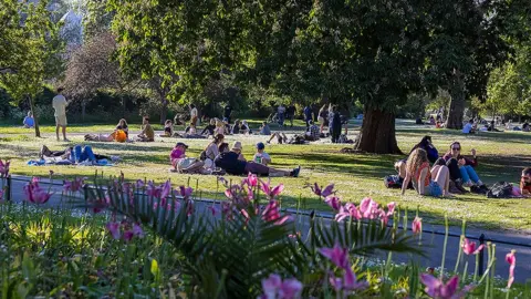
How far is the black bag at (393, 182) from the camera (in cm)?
1604.7
